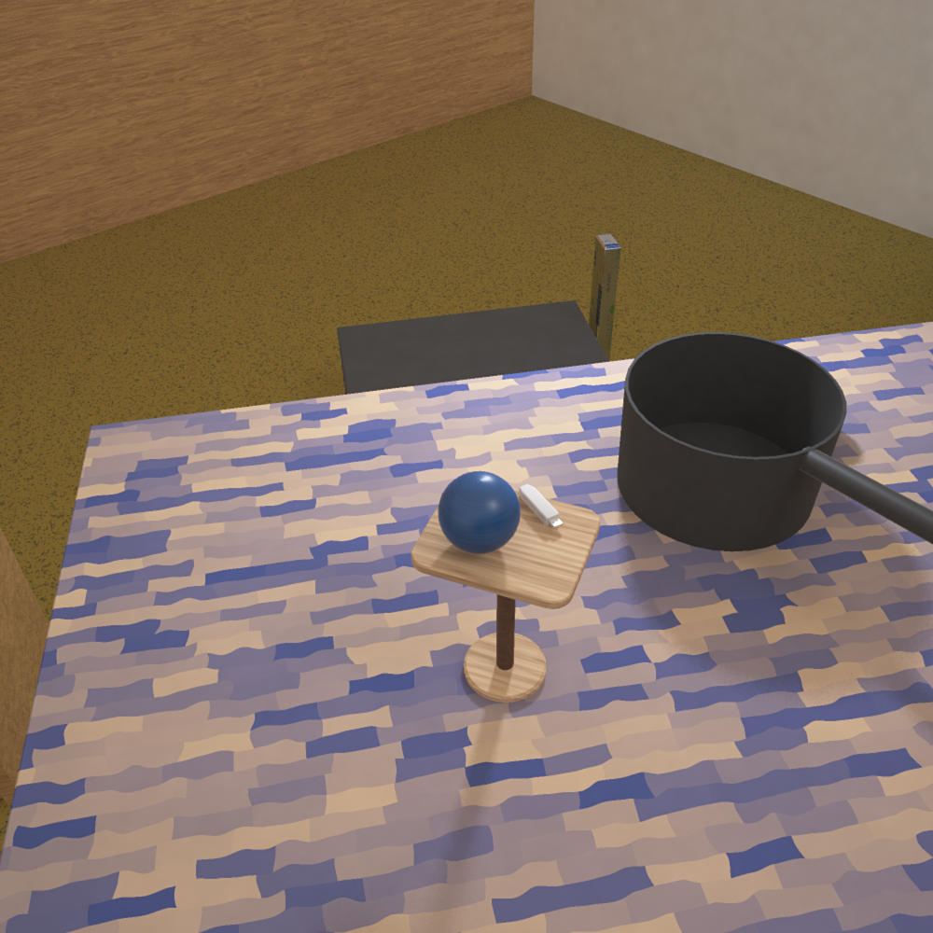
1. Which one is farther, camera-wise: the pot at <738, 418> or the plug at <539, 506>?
The pot lies farther out.
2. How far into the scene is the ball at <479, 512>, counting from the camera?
58.8 cm, roughly.
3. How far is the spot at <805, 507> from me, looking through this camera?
Maybe 83.1 cm.
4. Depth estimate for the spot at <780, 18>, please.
It's roughly 339.3 cm from the lens.
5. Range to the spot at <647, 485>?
Approximately 83.8 cm.
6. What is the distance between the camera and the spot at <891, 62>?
Depth: 315.2 cm.
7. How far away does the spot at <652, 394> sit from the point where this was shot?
Depth: 93.2 cm.
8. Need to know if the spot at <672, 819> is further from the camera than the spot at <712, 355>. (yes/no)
no
